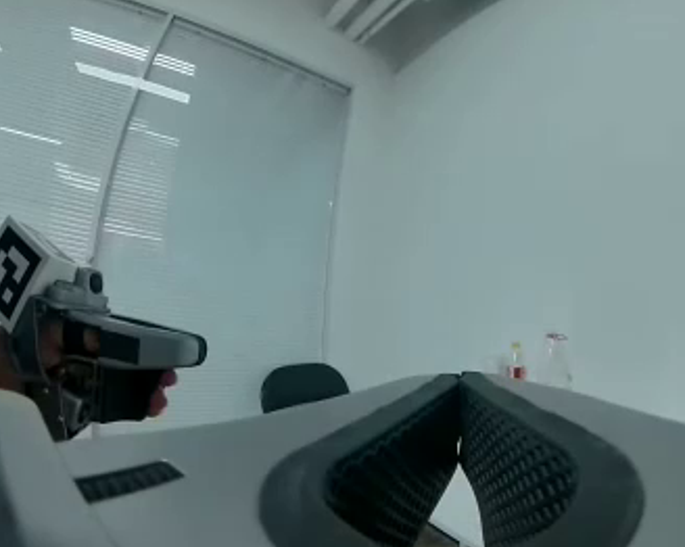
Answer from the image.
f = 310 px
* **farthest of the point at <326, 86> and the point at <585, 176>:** The point at <326, 86>
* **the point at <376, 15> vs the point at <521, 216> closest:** The point at <521, 216>
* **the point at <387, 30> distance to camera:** 6.3 feet
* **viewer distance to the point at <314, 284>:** 5.8 feet
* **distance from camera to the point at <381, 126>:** 6.3 feet
